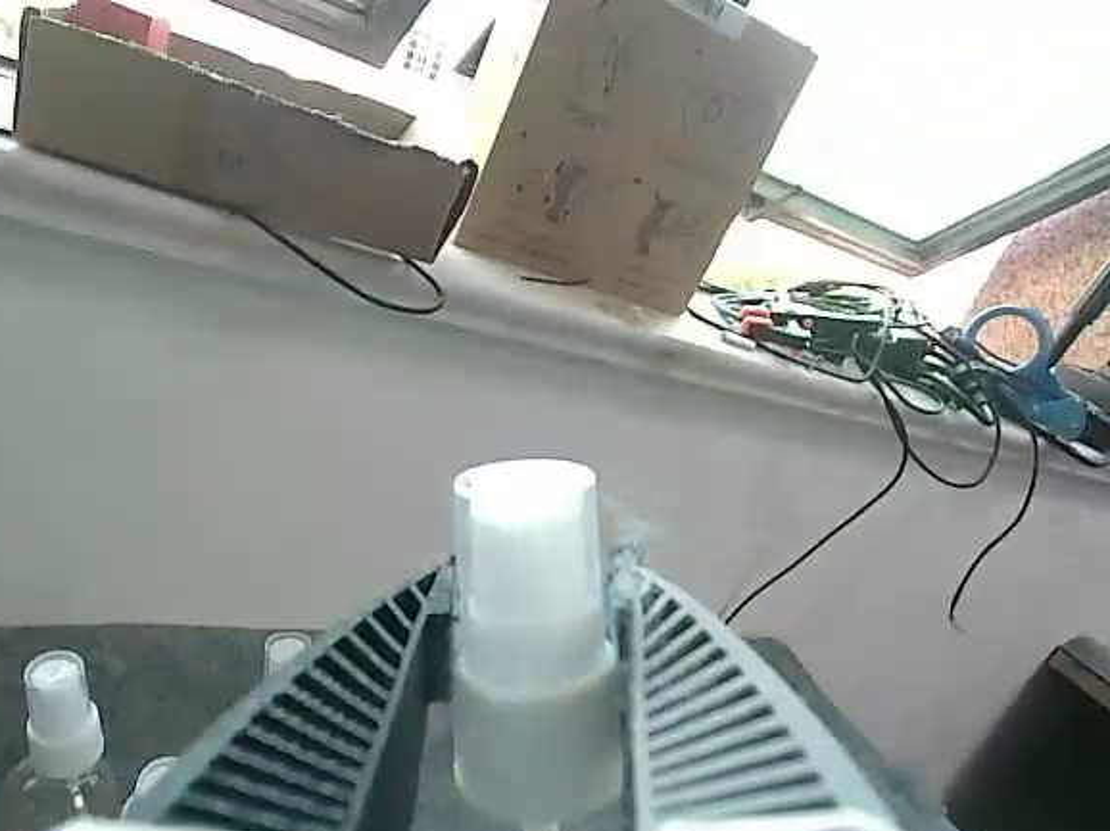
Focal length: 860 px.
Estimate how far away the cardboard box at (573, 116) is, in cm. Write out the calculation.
Physical size ≈ 18.5 cm
Edges: (476, 83), (754, 178)
Apparent size = √((754 − 476)² + (178 − 83)²) = 294 px
Depth = focal length × physical size / apparent size = 860 × 18.5 / 294 = 54.1 cm
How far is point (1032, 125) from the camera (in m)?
1.07
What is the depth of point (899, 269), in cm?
129.6
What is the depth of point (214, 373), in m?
0.45
